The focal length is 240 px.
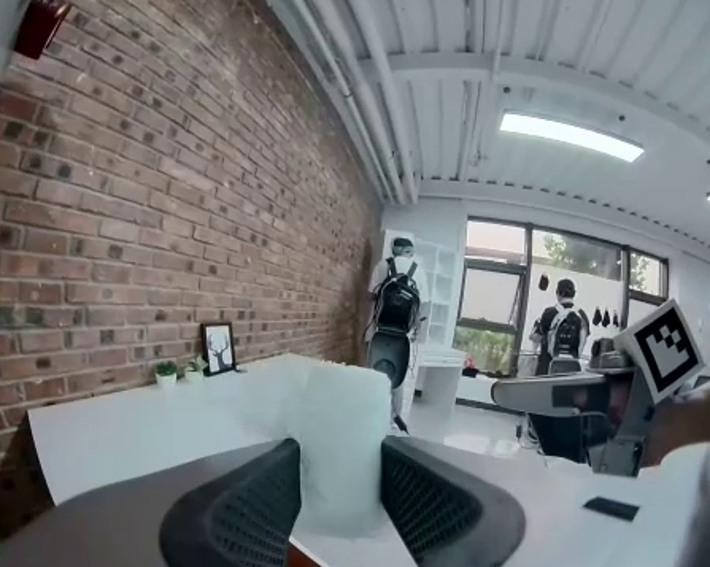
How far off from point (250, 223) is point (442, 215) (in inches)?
108.10

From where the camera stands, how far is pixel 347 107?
1.65 meters

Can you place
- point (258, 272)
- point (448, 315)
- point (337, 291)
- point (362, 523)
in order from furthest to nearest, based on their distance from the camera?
1. point (448, 315)
2. point (337, 291)
3. point (258, 272)
4. point (362, 523)

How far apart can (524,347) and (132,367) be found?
381.1 centimetres

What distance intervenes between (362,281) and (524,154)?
7.355ft

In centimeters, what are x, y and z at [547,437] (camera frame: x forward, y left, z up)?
(18.0, -20.3, -14.7)

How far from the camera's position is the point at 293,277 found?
4.470 ft

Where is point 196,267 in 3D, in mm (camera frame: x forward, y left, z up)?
(751, 552, 73)

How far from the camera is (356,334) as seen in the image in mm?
2691

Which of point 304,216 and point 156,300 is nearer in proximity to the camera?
point 156,300

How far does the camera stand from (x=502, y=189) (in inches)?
112.98

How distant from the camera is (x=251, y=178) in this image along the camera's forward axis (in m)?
0.98

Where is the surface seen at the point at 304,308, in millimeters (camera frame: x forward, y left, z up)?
(1522, 328, -160)

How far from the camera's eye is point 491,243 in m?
3.15

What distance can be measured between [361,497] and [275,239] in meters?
1.22

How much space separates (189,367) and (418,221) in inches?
121.90

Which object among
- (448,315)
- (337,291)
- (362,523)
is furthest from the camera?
(448,315)

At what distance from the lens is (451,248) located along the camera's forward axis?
9.356ft

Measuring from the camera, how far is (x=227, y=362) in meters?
0.84

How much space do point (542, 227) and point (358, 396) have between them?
398.3cm

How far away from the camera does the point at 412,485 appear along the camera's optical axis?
0.07 metres

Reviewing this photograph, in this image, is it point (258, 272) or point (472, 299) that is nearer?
point (258, 272)

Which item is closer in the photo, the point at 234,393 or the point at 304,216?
the point at 234,393
